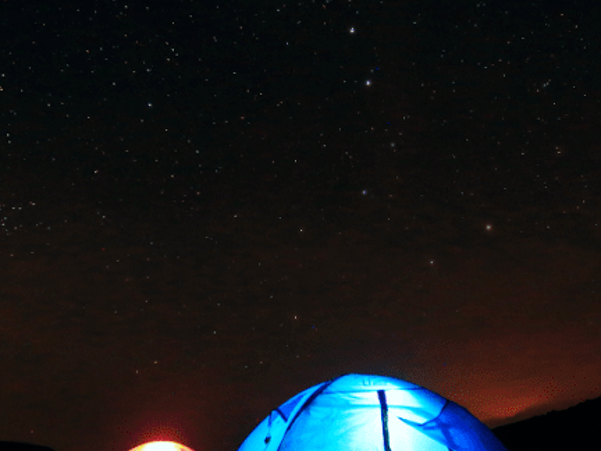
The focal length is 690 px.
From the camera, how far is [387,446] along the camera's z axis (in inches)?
273

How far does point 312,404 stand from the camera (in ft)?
24.2

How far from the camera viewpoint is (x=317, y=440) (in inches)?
277

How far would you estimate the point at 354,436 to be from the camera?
7023 millimetres

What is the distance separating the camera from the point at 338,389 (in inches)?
295

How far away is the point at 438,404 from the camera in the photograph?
7548 mm

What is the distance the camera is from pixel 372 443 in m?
6.97
